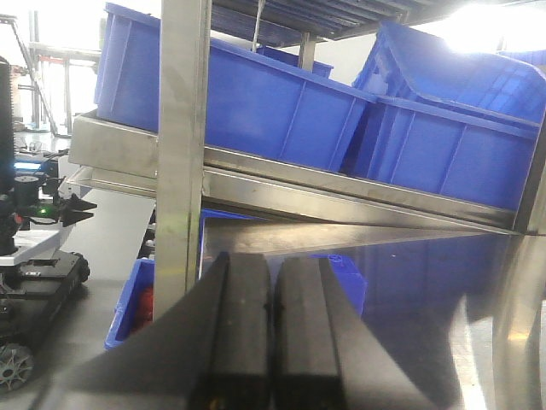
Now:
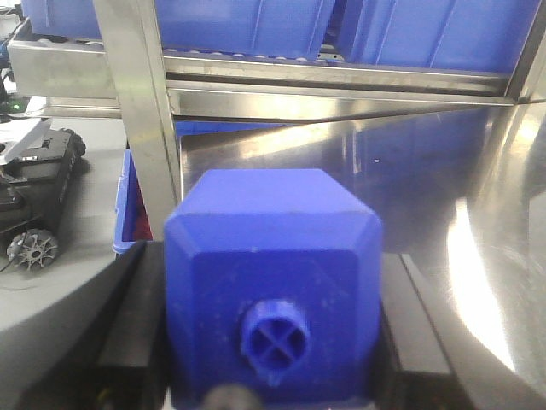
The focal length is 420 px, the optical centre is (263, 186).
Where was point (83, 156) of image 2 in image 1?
[84, 283]
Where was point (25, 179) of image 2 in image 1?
[22, 292]
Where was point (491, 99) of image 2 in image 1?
[500, 229]
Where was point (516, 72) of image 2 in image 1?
[520, 209]
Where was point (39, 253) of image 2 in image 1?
[12, 372]
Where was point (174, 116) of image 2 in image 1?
[203, 197]
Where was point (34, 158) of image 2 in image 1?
[37, 274]
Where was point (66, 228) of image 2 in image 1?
[47, 352]
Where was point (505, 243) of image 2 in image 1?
[532, 329]
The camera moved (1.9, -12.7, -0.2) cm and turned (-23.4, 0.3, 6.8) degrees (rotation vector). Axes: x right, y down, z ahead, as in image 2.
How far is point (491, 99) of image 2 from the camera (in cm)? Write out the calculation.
Match in image 1: (500, 229)
Lens distortion: small
Without the rotation = (500, 229) rotated by (23.4, -0.3, -6.8) degrees = (504, 23)
Shift in y = 23 - 99 = -76 px
Pixels from centre = 23 - 186 = -163 px
Depth = (focal length * move down - pixels from centre * move ahead) / shift = (420 * (-12.7) - (-163) * (-0.2)) / (-76) = (-5334 - 32.6) / (-76) = -5366.6 / (-76) = 70.6 cm
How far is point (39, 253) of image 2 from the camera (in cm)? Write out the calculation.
Match in image 1: (12, 372)
Lens distortion: small
Without the rotation = (12, 372) rotated by (23.4, -0.3, -6.8) degrees = (46, 215)
Shift in y = 215 - 253 = -38 px
Pixels from centre = 215 - 186 = 29 px
Depth = (focal length * move down - pixels from centre * move ahead) / shift = (420 * (-12.7) - 29 * (-0.2)) / (-38) = (-5334 - (-5.8)) / (-38) = -5328.2 / (-38) = 140.2 cm
